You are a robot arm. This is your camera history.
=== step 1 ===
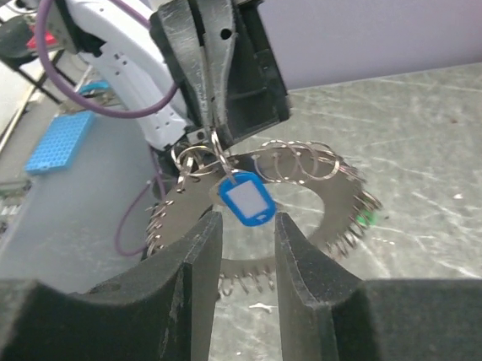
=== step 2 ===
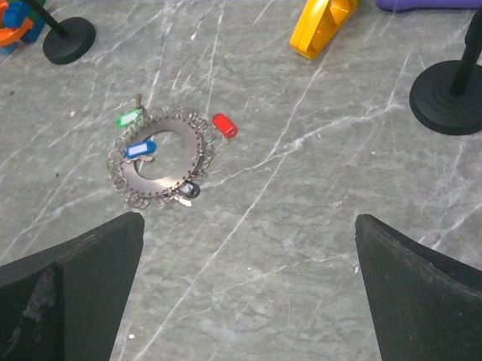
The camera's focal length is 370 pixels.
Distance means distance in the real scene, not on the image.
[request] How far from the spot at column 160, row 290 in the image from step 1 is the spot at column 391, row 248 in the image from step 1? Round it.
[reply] about 56 centimetres
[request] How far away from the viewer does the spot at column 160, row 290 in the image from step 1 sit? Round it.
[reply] about 7 centimetres
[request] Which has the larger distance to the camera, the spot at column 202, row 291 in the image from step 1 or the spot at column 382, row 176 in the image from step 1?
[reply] the spot at column 382, row 176 in the image from step 1
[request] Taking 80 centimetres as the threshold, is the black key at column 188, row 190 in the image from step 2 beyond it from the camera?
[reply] no
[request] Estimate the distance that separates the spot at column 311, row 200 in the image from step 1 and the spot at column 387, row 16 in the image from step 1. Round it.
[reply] about 42 centimetres
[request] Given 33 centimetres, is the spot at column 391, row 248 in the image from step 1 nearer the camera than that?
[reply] no
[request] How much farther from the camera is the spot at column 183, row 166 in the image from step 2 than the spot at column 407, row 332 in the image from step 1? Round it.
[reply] 52 centimetres
